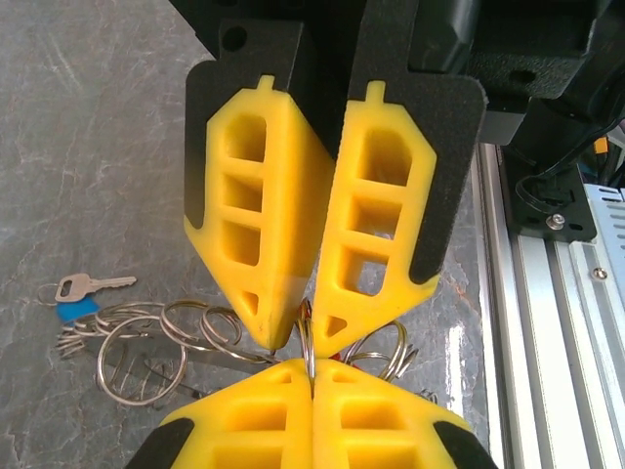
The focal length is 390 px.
Should the pale-metal key be moved right or left so that it lands in the horizontal middle of the photo? Answer: Right.
In the camera image, which side of the gripper is the blue plastic tag on: left or right? Answer: Left.
Is 4 in of forward travel too little to carry the fingertips to the point where they line up with the blue plastic tag? Answer: Yes.
